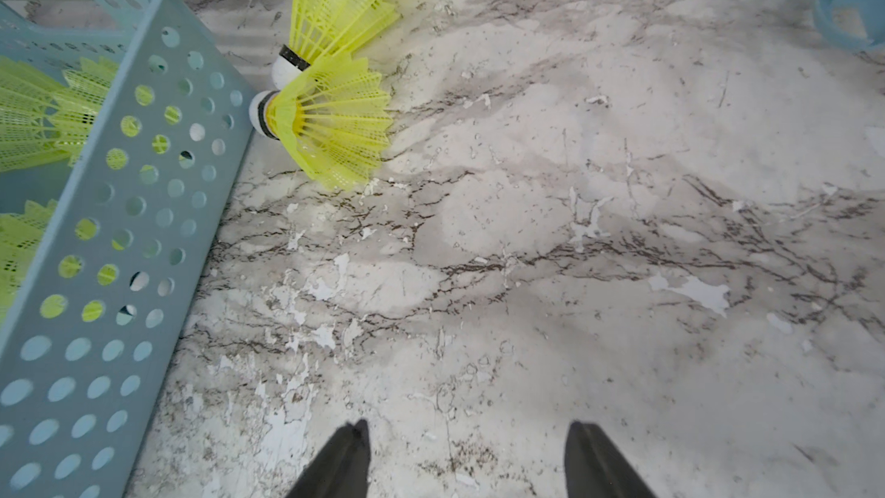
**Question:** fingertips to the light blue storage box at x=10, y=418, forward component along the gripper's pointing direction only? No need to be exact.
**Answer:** roughly 4 cm

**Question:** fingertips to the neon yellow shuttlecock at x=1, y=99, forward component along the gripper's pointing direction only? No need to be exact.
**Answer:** roughly 17 cm

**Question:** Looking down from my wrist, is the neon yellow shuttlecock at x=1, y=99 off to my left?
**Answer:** yes

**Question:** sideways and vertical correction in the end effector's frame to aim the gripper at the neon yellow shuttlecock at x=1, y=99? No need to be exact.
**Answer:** left 26 cm, then up 4 cm

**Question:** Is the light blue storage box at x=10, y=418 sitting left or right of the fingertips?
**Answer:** left

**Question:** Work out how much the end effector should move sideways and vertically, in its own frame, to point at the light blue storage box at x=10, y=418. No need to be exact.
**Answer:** left 16 cm, then down 3 cm

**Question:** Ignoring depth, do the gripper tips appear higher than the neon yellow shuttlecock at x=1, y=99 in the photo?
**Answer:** no

